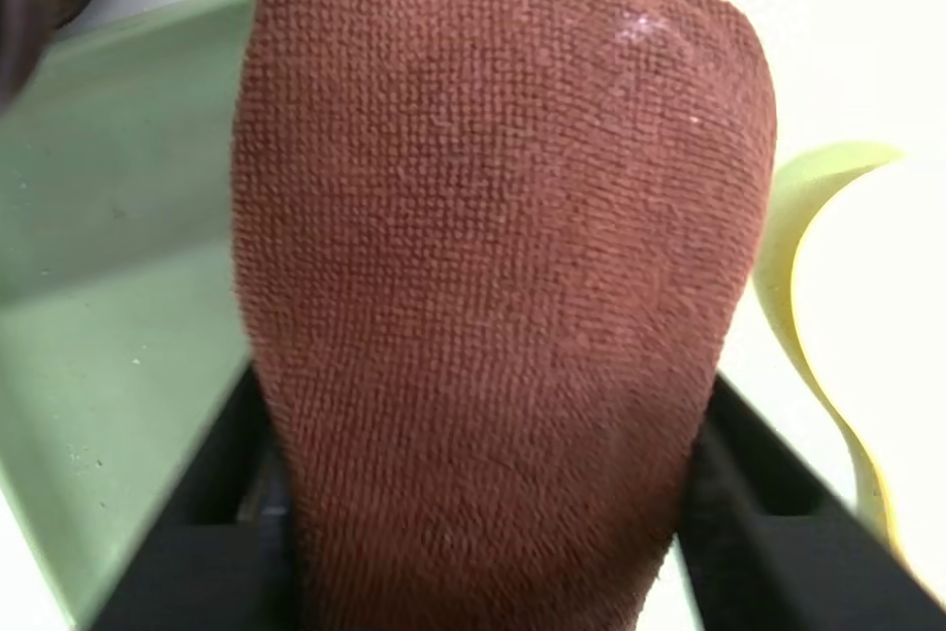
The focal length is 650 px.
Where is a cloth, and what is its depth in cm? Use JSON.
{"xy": [502, 230], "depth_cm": 7.9}
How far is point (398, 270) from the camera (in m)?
0.080
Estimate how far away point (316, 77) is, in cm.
7.5
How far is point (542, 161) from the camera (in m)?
0.077
